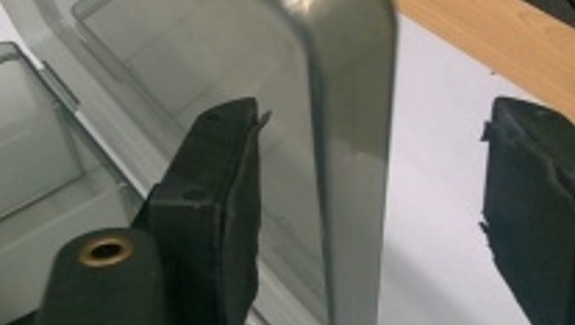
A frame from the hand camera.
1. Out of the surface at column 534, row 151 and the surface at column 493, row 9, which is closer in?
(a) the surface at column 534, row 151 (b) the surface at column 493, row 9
(a)
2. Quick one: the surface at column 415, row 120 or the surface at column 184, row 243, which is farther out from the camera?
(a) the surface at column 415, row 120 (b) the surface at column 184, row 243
(a)
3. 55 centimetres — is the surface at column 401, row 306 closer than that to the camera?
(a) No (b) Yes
(b)
